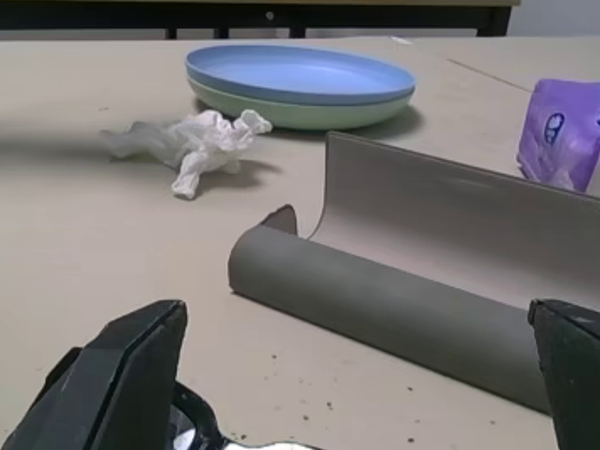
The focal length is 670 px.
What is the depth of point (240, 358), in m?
0.247
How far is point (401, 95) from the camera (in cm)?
49.7
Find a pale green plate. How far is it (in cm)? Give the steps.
Location: (324, 117)
Opposite edges: (203, 102), (393, 115)
Apparent size = √((393 - 203)² + (115 - 102)²) = 190 px
Actual size ≈ 14.5 cm
Distance from the camera = focal length · actual size / apparent size = 670 · 14.5 / 190 = 51.1 cm
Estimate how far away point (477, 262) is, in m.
0.315
